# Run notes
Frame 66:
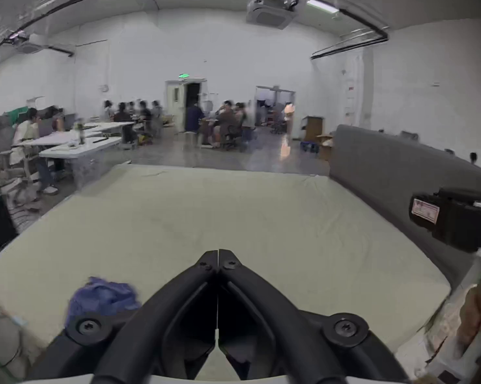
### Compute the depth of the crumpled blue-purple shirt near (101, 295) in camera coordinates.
Approximately 328 mm.

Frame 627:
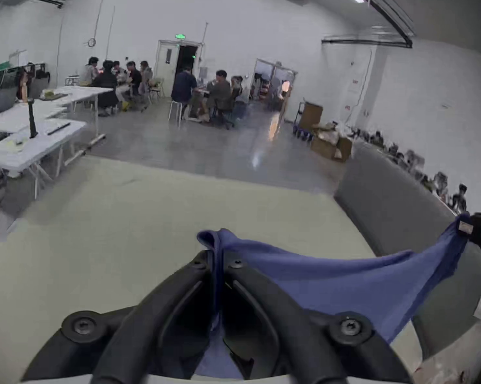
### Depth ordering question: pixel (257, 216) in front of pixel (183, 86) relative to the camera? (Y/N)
Y.

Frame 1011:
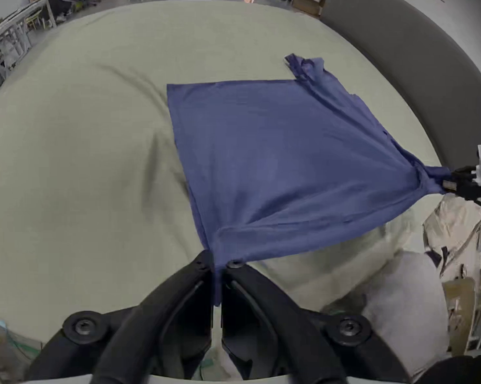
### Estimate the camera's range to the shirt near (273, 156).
Approximately 325 mm.

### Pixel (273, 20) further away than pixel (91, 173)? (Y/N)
Y.

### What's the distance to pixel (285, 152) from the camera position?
Approximately 334 mm.

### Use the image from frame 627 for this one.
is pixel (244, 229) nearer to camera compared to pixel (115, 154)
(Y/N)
Y.

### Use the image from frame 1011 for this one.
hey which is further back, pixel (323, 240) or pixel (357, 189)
Pixel (357, 189).

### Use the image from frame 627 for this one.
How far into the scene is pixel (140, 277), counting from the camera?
Approximately 549 mm.

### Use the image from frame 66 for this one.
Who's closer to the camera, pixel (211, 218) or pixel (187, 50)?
Pixel (211, 218).

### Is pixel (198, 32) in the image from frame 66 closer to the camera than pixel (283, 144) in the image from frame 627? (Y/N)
N.

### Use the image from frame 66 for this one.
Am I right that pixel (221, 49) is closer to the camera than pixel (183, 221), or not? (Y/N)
N.

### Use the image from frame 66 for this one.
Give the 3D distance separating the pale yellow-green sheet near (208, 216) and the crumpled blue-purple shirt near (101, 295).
Approximately 602 mm.

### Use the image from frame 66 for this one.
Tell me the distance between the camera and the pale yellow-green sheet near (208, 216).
Approximately 884 mm.

